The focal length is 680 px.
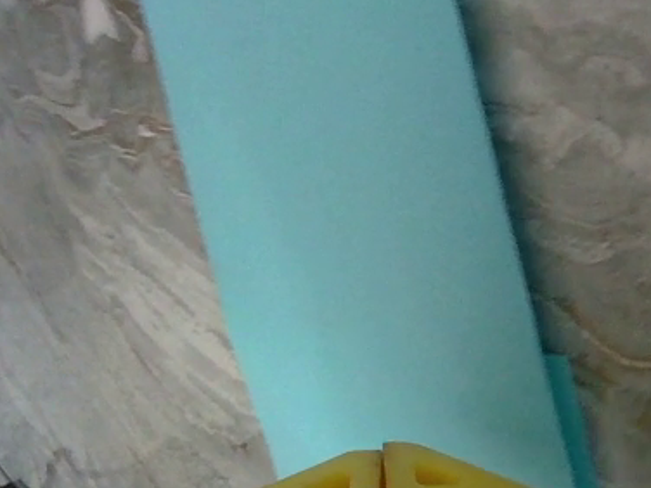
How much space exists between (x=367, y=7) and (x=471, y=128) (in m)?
0.027

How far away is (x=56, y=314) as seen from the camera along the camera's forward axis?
1.015 ft

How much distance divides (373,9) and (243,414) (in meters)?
0.120

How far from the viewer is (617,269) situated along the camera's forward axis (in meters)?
0.086

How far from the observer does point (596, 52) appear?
0.080m

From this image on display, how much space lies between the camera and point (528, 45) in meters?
0.087

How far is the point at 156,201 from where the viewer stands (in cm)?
19.3

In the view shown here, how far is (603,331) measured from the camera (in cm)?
9.0

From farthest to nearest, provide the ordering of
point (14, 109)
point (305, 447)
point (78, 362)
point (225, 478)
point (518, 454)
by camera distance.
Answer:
point (78, 362) → point (14, 109) → point (225, 478) → point (305, 447) → point (518, 454)

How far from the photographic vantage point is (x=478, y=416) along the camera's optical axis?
0.110 metres

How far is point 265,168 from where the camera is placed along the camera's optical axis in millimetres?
142

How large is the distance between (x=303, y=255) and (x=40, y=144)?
0.165m

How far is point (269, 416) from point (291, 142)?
0.246 feet

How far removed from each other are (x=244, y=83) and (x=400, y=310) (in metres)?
0.057

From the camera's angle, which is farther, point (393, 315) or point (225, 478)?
point (225, 478)

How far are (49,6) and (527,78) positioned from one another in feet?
0.592

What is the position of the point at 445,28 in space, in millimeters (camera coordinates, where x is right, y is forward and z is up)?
(17, 95, 31)

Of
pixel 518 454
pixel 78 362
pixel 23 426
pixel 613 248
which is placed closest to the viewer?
pixel 613 248

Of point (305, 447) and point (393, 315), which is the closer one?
point (393, 315)

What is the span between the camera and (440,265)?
0.356ft

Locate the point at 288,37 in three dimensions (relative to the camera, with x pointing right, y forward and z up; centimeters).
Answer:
(-0.7, 12.4, 3.8)

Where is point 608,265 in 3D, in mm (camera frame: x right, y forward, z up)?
(37, 87, -3)

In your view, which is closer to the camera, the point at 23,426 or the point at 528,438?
the point at 528,438
